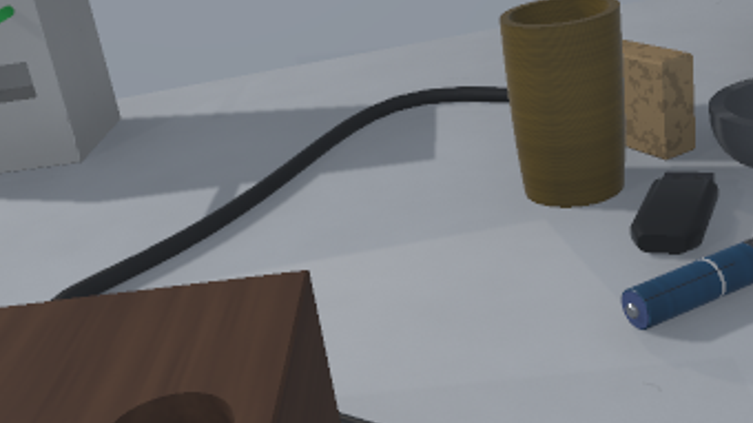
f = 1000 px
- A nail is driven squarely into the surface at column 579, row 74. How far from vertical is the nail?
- roughly 89°
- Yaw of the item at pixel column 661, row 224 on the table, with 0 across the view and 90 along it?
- roughly 65°
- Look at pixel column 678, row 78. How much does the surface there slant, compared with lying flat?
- roughly 90°
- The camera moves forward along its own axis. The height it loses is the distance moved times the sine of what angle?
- roughly 23°
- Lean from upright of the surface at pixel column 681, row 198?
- roughly 90°
